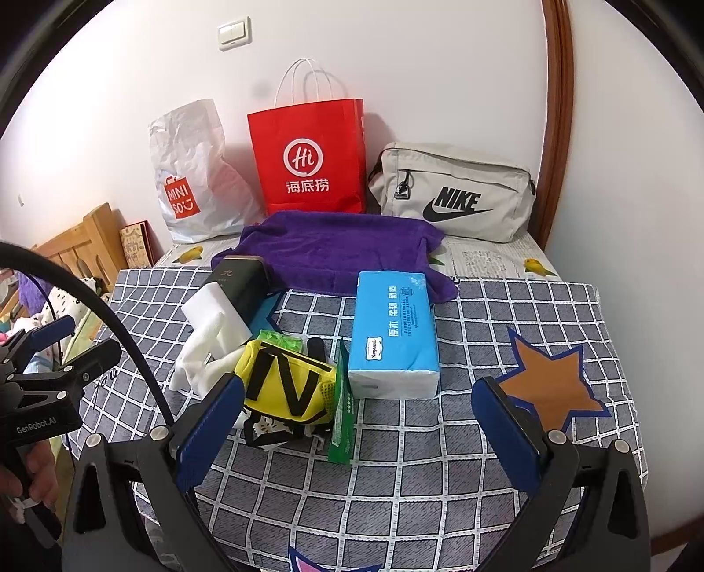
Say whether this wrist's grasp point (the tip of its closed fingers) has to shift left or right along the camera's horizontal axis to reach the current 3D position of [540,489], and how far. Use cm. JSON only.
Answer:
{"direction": "right", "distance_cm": 4.5}

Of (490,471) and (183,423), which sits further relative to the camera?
(490,471)

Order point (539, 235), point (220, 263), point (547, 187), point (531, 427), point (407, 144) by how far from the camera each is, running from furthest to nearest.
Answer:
point (539, 235)
point (547, 187)
point (407, 144)
point (220, 263)
point (531, 427)

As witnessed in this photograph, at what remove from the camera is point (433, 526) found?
0.533 feet

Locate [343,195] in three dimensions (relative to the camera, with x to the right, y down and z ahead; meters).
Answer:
(-0.029, -0.222, 0.546)

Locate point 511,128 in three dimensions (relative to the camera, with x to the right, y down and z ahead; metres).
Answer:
(0.392, -0.434, 0.504)

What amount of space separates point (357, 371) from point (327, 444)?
0.082 metres

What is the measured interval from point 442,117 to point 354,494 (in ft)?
2.364

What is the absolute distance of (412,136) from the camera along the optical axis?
0.561m

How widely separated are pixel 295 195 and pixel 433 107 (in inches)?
15.44

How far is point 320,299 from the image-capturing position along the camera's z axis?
1.316 ft

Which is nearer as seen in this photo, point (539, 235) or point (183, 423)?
point (183, 423)

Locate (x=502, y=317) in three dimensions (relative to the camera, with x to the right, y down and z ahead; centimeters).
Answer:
(21.0, 2.6, 35.3)

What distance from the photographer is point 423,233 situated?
0.475 metres

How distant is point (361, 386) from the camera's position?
26.1cm

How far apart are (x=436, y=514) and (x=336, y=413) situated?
13.0 centimetres

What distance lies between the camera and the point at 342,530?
16.9cm

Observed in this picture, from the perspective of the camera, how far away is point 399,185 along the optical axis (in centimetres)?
51.6

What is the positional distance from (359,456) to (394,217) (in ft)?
1.438

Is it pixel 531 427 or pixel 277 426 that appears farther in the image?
pixel 277 426

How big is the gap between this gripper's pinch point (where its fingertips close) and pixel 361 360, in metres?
0.125

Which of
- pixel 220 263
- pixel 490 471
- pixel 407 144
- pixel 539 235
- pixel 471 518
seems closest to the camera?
pixel 471 518

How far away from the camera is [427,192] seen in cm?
49.5

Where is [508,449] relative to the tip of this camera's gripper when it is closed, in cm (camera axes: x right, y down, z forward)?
(5.0, 1.4, -5.9)

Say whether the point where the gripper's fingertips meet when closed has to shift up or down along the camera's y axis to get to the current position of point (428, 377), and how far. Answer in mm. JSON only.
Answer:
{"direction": "down", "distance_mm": 38}

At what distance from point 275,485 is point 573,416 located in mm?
334

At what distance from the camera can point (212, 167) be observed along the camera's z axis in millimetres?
453
